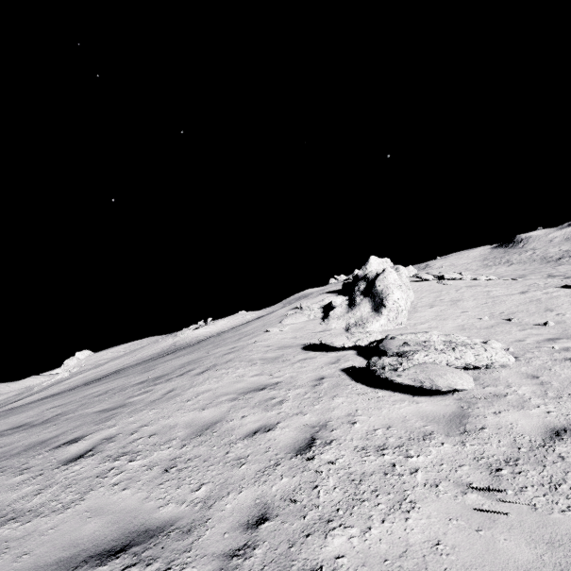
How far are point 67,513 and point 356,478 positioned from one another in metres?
3.59

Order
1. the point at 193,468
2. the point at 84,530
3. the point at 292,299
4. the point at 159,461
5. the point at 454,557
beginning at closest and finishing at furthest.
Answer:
the point at 454,557, the point at 84,530, the point at 193,468, the point at 159,461, the point at 292,299

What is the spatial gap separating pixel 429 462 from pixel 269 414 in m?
2.89

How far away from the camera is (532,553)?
2263mm

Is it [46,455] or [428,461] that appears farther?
[46,455]

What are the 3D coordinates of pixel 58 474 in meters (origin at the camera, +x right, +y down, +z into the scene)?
(-3.61, 3.02, 4.95)

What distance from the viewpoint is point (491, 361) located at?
641 centimetres

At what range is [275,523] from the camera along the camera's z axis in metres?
2.95

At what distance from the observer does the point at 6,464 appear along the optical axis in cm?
586

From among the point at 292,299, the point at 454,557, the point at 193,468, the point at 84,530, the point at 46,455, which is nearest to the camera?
the point at 454,557

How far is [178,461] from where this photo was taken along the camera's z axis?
458 centimetres

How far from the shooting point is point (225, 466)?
4.18 m

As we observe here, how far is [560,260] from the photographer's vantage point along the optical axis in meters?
46.3

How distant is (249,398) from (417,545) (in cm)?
446

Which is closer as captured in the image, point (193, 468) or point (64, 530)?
point (64, 530)

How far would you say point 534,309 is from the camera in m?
12.6

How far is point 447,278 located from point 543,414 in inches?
759

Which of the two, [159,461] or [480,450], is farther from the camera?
[159,461]

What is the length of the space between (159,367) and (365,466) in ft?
36.8

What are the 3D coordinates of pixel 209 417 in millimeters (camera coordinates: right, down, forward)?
(-1458, 2571, 5936)

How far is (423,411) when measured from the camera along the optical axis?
4.84 metres

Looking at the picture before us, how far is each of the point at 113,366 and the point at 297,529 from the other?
46.2 metres

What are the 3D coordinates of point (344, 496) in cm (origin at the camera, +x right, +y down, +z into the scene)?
(61, 220, 316)
